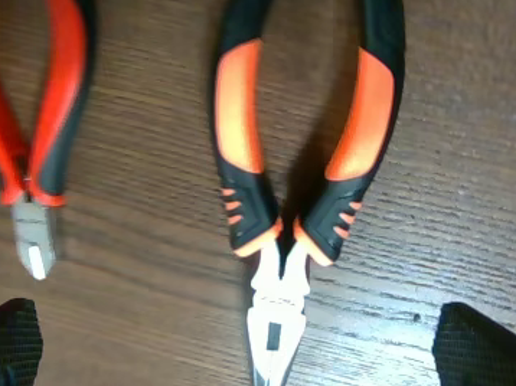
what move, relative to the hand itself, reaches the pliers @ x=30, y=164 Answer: 2.7 inches left / 0.1 inches up / 2.6 inches forward.
